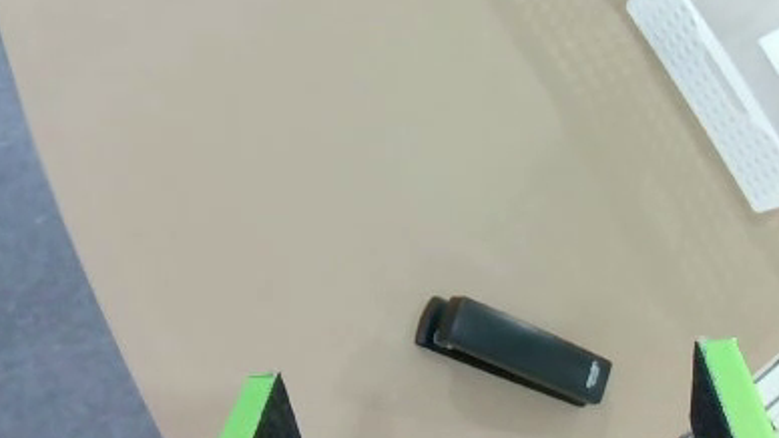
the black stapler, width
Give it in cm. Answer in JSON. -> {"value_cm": 3.6}
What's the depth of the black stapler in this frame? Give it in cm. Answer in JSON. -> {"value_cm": 41.1}
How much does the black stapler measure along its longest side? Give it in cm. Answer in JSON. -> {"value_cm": 12.2}
